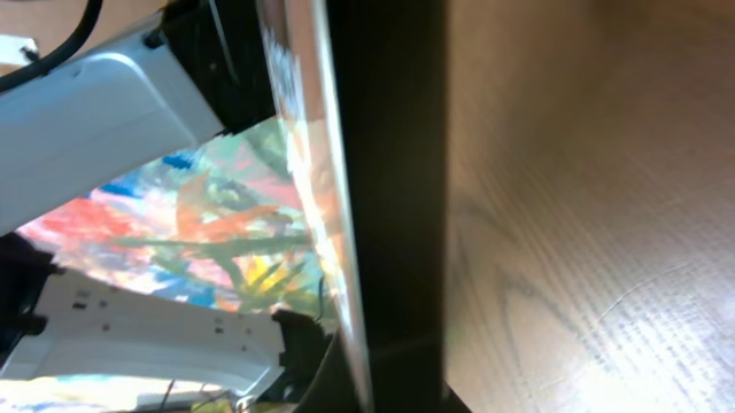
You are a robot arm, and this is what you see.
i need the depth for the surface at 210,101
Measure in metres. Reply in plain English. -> The estimated depth of the surface at 210,101 from the camera is 0.177 metres.
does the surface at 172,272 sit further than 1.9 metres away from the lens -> nope
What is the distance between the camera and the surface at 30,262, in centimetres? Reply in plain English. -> In camera coordinates, the surface at 30,262 has a depth of 25.5 centimetres.
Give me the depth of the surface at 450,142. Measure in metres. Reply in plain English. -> From the viewpoint of this photo, the surface at 450,142 is 0.381 metres away.
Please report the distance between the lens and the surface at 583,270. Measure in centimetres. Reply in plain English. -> From the lens, the surface at 583,270 is about 24.8 centimetres away.
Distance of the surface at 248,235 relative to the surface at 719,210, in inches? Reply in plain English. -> The distance from the surface at 719,210 to the surface at 248,235 is 41.0 inches.
